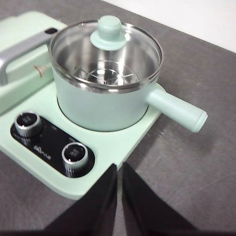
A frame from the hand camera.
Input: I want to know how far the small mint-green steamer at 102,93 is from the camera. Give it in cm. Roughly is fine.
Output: approximately 27 cm
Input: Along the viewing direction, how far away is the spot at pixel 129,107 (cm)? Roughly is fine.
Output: approximately 30 cm
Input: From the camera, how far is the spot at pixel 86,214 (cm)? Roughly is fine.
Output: approximately 7 cm
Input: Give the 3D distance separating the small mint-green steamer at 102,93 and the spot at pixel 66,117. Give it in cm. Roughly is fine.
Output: approximately 10 cm
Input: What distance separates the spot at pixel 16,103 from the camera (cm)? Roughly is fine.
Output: approximately 35 cm
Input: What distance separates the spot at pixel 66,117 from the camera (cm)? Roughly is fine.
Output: approximately 34 cm
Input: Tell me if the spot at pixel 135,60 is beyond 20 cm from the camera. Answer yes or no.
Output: yes
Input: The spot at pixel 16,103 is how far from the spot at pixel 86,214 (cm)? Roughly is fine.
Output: approximately 31 cm
